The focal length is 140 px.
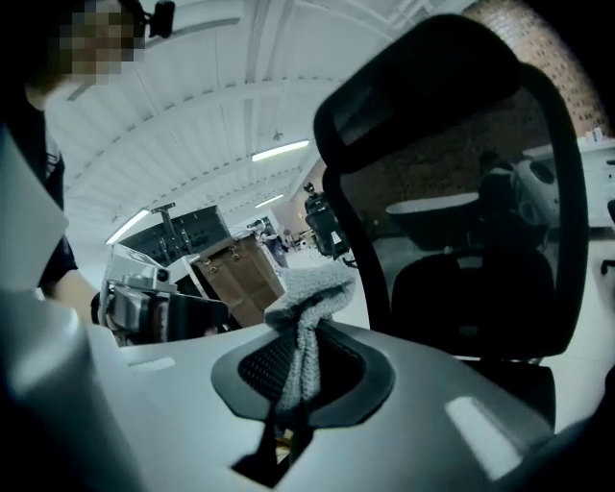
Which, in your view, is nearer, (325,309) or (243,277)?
(325,309)

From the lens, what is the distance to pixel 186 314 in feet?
0.46

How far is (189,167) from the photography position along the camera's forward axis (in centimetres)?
201.0

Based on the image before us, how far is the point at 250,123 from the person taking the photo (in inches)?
73.64

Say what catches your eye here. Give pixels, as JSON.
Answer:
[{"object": "grey cloth", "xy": [310, 293]}]

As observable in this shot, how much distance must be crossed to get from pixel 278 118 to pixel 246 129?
0.58 meters

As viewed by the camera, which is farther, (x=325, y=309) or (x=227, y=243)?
(x=227, y=243)

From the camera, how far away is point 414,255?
0.24m

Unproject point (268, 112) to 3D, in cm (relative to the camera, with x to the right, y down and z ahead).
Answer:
(-63.3, -213.7, 181.8)

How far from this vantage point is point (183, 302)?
0.461ft

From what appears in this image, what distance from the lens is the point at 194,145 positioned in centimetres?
165.3

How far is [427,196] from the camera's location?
202 mm

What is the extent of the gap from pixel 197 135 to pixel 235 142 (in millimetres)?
724

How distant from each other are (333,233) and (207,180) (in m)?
2.75

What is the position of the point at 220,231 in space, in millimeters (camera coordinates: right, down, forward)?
(-966, -159, 1465)

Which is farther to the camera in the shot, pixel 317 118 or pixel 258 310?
pixel 258 310

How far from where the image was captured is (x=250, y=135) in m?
2.13

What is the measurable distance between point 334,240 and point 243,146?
2450mm
